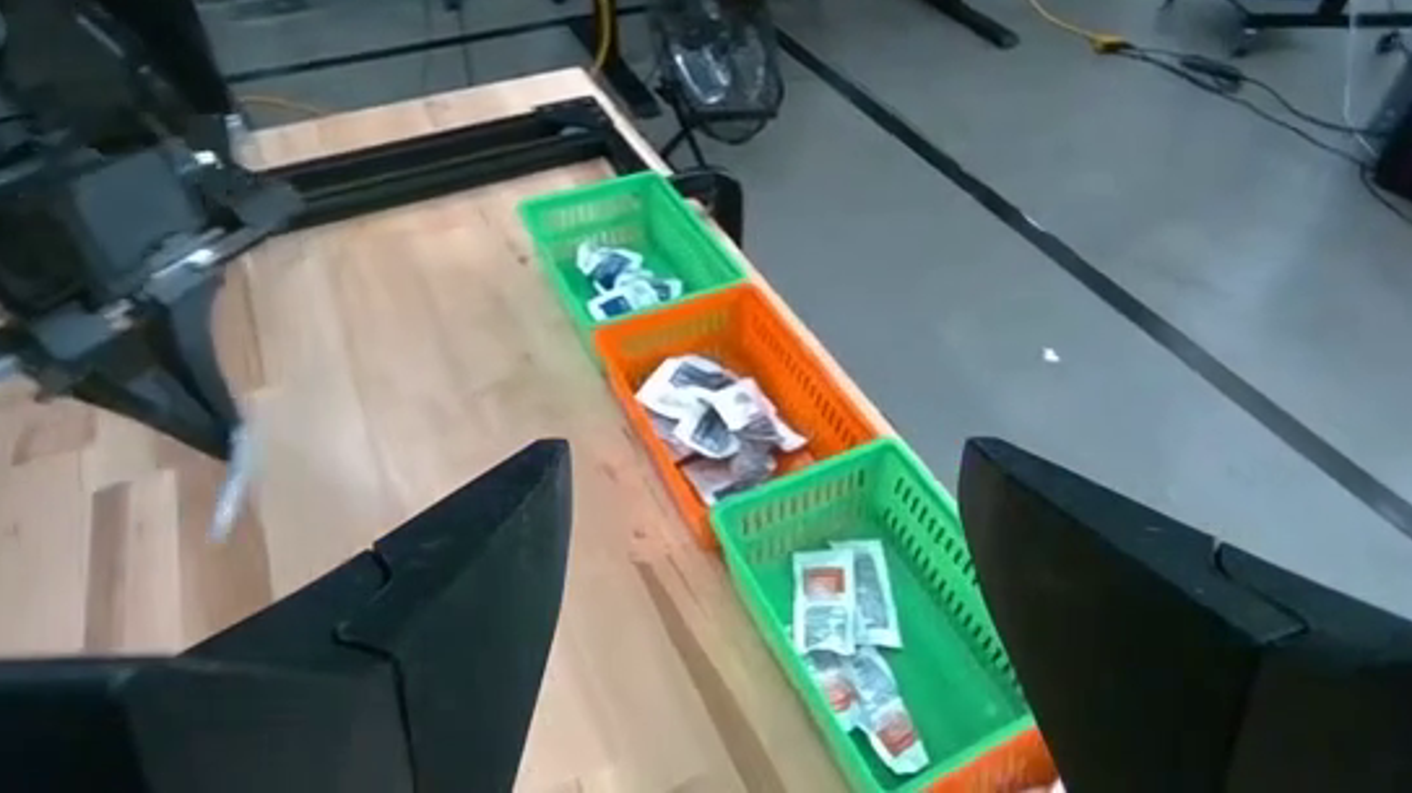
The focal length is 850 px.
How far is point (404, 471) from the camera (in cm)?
49.8
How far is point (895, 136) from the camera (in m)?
2.49
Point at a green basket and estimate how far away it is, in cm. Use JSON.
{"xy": [867, 495], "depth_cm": 45.7}
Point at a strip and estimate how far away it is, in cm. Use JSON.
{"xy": [1397, 510], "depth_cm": 150.9}
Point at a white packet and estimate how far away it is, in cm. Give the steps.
Pixel: (825, 622)
Edges: (824, 549), (824, 648)
Size in the image = 648 - 549 = 99 px
Physical size ≈ 5.2 cm
Distance = focal length × physical size / size in the image = 850 × 5.2 / 99 = 44.6 cm
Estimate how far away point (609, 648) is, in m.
0.42
